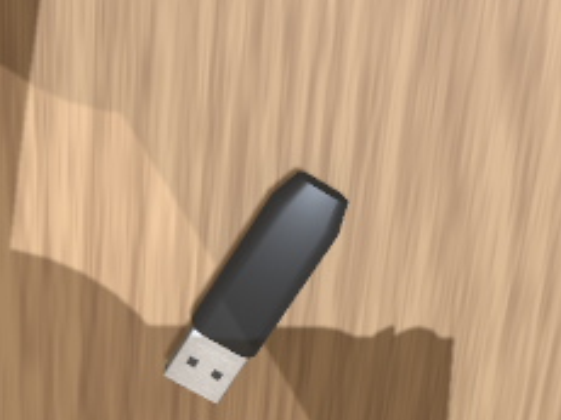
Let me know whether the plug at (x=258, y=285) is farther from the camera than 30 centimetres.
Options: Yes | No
No

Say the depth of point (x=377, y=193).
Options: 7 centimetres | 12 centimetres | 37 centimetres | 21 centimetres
21 centimetres

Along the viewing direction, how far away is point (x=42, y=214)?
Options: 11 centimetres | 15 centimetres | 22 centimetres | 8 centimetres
22 centimetres

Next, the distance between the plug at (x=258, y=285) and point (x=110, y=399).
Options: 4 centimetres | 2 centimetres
4 centimetres

